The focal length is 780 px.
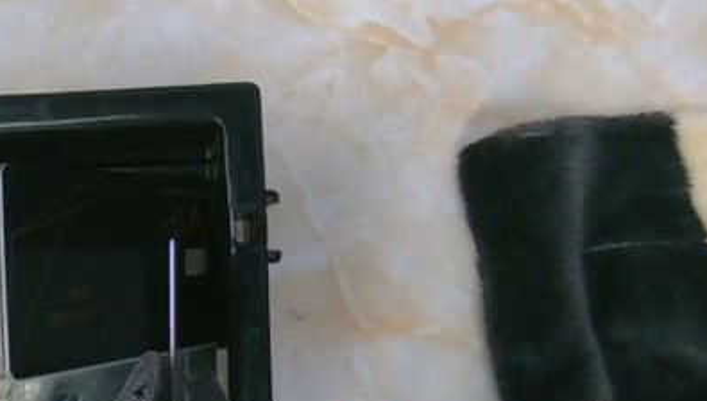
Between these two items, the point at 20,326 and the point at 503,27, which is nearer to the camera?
the point at 20,326

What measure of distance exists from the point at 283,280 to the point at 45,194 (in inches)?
3.86

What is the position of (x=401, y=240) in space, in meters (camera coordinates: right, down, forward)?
(0.015, 0.014, 0.273)

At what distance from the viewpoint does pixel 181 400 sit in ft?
0.364

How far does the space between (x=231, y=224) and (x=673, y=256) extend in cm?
16.6

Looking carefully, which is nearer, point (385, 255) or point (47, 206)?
point (47, 206)

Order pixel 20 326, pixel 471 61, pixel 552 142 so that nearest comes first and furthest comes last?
pixel 20 326 < pixel 552 142 < pixel 471 61

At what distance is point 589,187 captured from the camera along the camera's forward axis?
0.896ft

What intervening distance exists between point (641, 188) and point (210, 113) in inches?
6.40

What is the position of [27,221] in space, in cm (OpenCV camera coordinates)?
(-8.1, 0.5, 18.2)

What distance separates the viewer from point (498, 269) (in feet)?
0.885

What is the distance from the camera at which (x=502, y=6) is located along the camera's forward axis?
286 mm

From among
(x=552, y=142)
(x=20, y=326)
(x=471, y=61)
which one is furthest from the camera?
(x=471, y=61)

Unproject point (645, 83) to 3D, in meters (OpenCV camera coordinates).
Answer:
(0.098, -0.039, 0.295)

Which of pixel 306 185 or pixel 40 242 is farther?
pixel 306 185

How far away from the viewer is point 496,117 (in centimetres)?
28.3

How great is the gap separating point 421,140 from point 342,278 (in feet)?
0.178

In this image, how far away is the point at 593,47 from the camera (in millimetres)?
292

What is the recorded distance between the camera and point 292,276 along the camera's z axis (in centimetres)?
26.5

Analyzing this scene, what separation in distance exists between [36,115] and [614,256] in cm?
19.4

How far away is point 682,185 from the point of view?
287mm

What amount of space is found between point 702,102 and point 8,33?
0.240 metres

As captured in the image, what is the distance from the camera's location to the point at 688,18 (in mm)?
300
